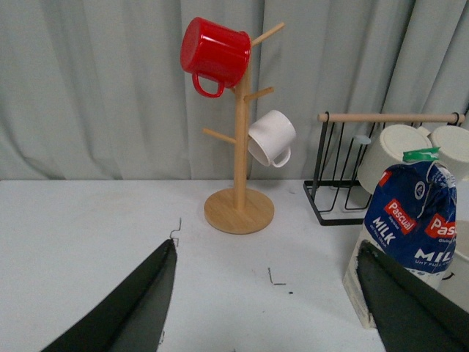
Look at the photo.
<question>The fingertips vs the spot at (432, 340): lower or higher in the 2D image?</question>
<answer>higher</answer>
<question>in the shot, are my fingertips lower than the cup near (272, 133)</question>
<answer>yes</answer>
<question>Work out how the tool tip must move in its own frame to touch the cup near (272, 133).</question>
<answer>right: 0.052 m, down: 0.099 m and forward: 0.362 m</answer>
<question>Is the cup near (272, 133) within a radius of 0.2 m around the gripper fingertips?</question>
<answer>no</answer>
